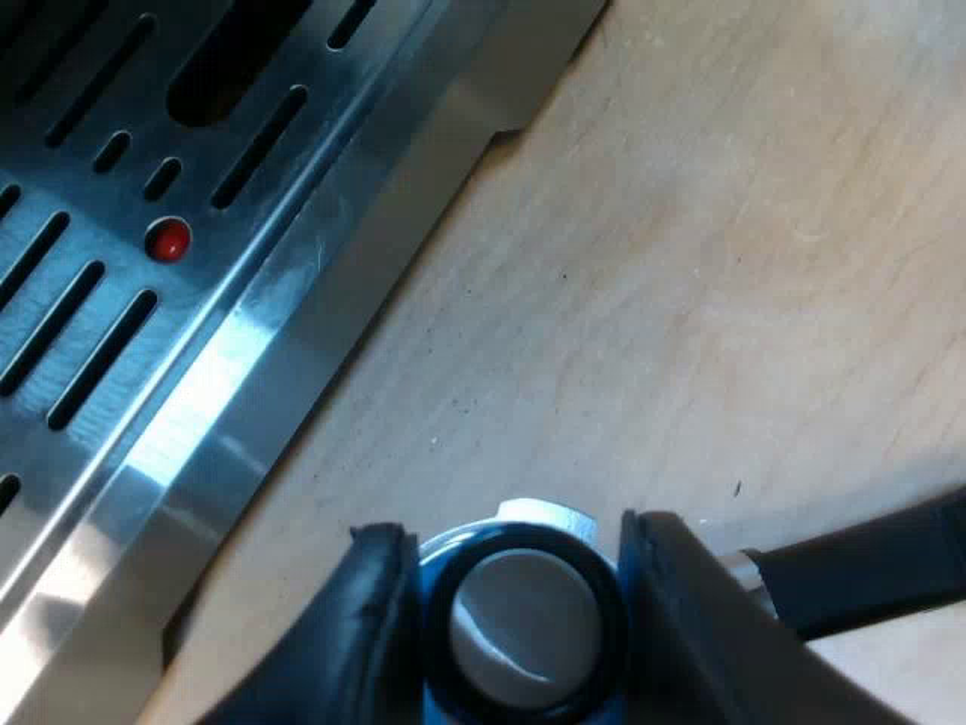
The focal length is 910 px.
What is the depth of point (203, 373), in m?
0.203
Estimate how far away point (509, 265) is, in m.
0.265
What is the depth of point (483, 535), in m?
0.109
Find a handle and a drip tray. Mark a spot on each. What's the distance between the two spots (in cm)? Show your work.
Handle: at (897, 565), depth ≈ 20.0 cm
Drip tray: at (230, 172), depth ≈ 21.6 cm
Offset in the image plane ≈ 17.4 cm
Depth offset = 21.6 − 20.0 = 1.6 cm
Straight-line distance = √(offset in the image plane² + depth offset²) = √(17.4² + 1.6²) = 17.5 cm
